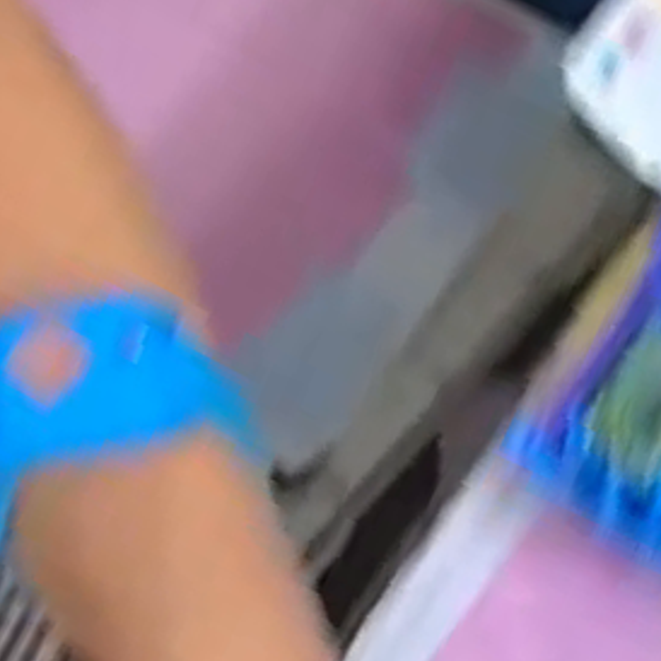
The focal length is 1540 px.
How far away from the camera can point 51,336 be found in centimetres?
27.5

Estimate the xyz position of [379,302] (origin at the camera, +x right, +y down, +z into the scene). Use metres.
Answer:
(0.030, -0.017, 0.956)

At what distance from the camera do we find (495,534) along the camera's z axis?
353mm

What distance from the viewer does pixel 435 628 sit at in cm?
35.8

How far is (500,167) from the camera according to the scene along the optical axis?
941 millimetres

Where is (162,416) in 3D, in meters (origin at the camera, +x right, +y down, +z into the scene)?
(-0.031, 0.016, 0.282)

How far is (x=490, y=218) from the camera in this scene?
3.091 feet

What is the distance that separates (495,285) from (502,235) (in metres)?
0.03

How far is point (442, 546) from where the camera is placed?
13.95 inches

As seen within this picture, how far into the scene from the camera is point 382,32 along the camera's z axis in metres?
0.98

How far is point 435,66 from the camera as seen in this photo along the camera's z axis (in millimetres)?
960

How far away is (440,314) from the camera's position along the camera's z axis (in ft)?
3.10

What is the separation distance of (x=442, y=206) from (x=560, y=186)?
2.88 inches

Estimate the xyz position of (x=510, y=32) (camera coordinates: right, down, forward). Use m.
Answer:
(0.109, -0.182, 0.966)
